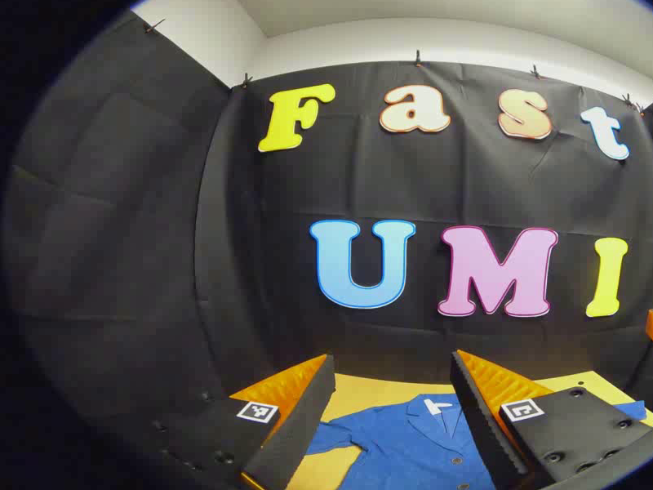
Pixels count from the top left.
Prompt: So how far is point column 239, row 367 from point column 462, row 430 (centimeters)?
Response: Around 78.7 cm.

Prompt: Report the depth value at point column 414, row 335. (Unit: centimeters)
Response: Around 75.8 cm.

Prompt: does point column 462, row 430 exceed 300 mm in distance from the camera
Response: Yes.

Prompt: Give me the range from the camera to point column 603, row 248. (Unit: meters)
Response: Around 0.448 m.

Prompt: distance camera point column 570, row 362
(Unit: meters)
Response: Around 0.496 m.

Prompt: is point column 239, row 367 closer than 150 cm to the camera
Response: Yes.

